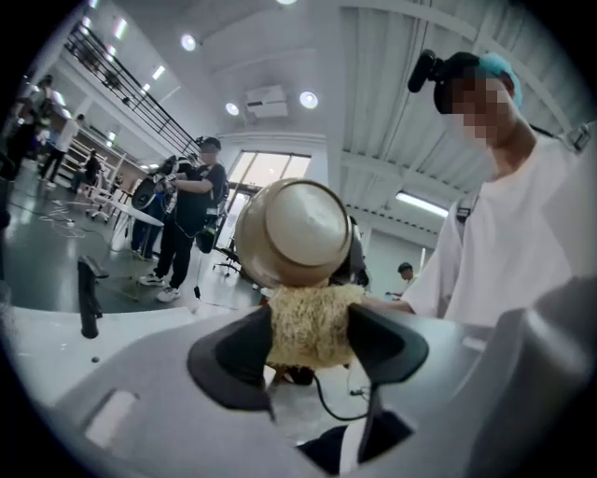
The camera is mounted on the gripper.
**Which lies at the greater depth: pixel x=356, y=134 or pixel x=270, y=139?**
Pixel x=270, y=139.

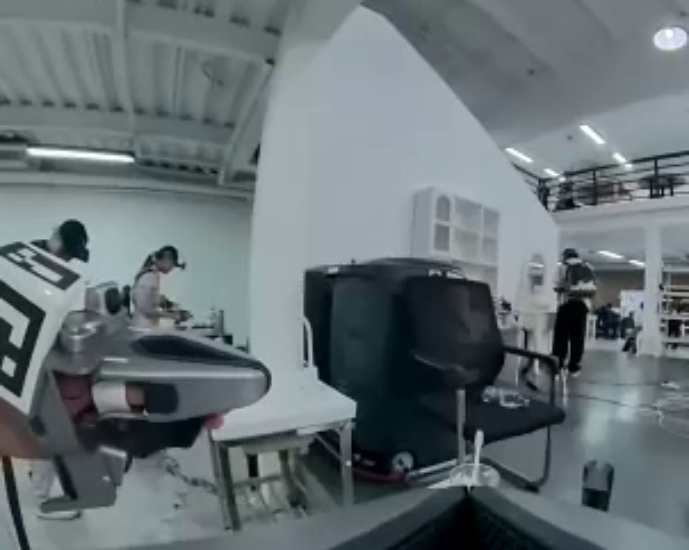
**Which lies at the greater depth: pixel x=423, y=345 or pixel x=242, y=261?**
Pixel x=242, y=261.

